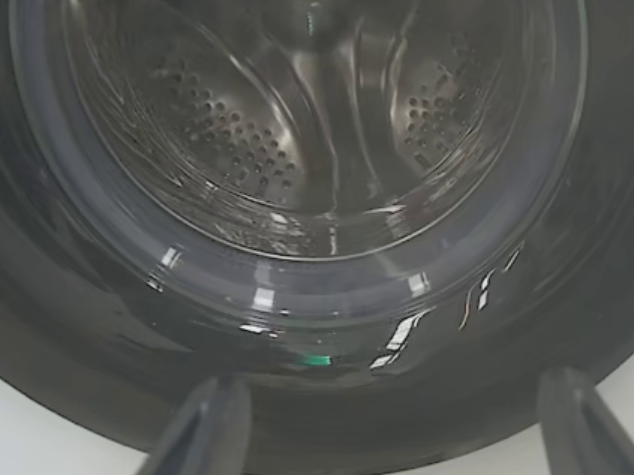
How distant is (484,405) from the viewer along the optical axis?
0.44 m

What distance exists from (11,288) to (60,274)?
0.03 m

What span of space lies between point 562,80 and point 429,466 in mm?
279

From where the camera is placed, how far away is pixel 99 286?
17.03 inches

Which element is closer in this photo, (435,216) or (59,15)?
(59,15)

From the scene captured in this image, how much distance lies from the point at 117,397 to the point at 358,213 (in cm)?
18.1

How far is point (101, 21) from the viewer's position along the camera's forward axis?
402 millimetres

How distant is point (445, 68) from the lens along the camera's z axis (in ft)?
1.40

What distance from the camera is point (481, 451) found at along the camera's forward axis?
19.89 inches

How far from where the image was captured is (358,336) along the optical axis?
45.6 cm

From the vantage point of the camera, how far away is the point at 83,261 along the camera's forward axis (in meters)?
0.43

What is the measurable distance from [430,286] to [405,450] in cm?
10.4

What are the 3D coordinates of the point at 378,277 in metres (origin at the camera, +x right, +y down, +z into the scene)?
(0.039, 0.027, 0.471)

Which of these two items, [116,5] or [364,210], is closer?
[116,5]

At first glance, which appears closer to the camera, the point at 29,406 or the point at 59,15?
the point at 59,15

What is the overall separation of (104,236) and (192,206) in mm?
53

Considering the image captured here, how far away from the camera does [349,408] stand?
0.45 meters

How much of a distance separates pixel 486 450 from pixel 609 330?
0.468 ft

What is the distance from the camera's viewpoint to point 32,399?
0.45 m

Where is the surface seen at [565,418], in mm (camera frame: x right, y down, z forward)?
(31, 23, 89)

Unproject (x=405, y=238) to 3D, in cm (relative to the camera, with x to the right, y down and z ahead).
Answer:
(5.7, 0.2, 47.0)
